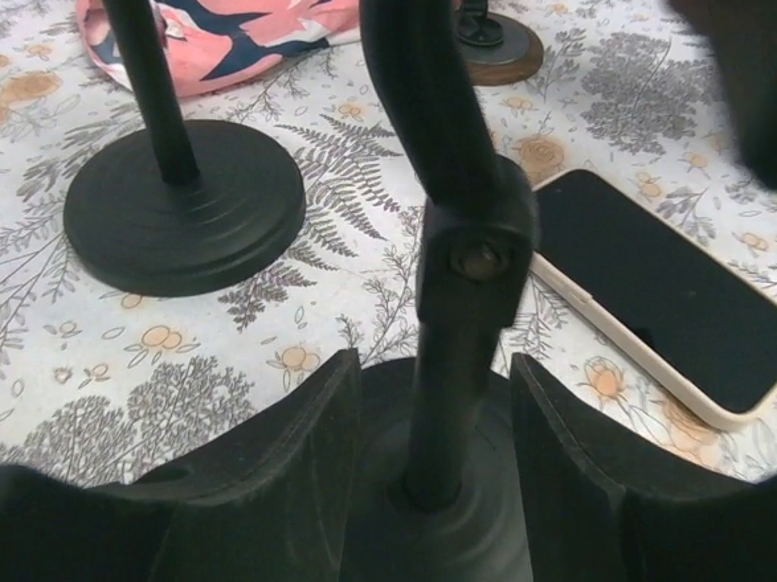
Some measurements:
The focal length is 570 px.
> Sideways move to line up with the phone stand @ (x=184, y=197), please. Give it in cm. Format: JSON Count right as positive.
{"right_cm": -12.1}
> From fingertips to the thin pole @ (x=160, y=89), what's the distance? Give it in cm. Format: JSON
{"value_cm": 17.4}
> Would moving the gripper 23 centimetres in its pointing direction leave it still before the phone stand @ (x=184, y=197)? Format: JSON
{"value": false}
